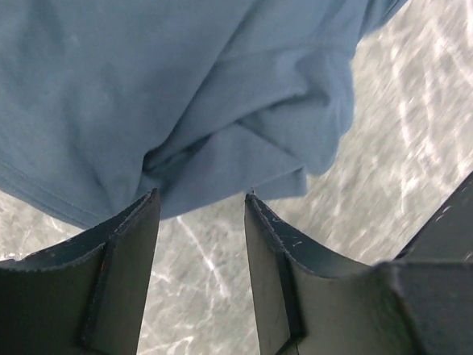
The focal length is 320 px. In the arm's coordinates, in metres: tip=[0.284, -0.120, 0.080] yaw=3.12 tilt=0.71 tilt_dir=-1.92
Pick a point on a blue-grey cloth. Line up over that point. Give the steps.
Blue-grey cloth: at (112, 84)
Where the gripper would land: (182, 174)
Error right in the picture ~ -0.040 m
Error up in the picture ~ 0.055 m
Picture right, in the arm's axes = (cos(yaw), sin(yaw)) = (cos(3.12), sin(3.12)) = (-1.000, 0.022)
Picture up, in the arm's axes = (-sin(yaw), cos(yaw)) = (-0.022, -1.000)
Move = error right * picture right + error up * picture up = -0.040 * (-1.000, 0.022) + 0.055 * (-0.022, -1.000) = (0.039, -0.056) m
Goal = tip + move = (0.284, -0.120) + (0.039, -0.056) = (0.323, -0.176) m
Length of the move = sqrt(0.039**2 + (-0.056)**2) = 0.068 m
Lined up already (within 0.02 m)? 0.068 >= 0.02, so no
